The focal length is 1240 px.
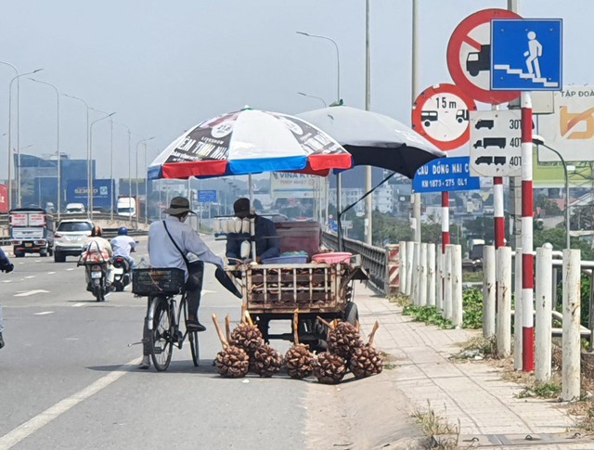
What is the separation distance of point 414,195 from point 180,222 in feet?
42.1

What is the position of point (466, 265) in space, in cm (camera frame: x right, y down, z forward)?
(595, 144, 4353)

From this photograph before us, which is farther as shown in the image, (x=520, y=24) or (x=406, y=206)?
(x=406, y=206)

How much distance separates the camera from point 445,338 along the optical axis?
50.7ft

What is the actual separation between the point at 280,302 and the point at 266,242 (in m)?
1.05

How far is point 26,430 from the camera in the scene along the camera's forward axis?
29.0 ft

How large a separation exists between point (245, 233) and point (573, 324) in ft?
15.0

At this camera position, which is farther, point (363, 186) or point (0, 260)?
point (363, 186)

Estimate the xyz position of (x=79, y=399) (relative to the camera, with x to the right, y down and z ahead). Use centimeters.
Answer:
(-185, 148, 1050)

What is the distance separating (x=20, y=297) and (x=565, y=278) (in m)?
19.2

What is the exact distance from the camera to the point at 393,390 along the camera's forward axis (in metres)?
10.7

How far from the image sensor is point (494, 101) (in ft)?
36.6

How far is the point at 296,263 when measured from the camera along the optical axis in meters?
12.6

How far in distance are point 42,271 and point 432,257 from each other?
22375 millimetres

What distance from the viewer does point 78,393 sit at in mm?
10859

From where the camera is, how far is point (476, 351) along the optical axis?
12.9 meters

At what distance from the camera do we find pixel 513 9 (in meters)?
13.0

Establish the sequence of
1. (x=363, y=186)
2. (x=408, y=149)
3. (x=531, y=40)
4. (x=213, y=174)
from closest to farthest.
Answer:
(x=531, y=40), (x=213, y=174), (x=408, y=149), (x=363, y=186)

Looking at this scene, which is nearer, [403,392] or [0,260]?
[403,392]

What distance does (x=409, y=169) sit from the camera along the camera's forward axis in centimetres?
1502

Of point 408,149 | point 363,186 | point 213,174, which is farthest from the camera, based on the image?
point 363,186

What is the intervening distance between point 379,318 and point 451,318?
285cm

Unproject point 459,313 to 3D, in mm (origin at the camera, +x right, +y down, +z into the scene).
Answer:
(2183, 1181, 16594)
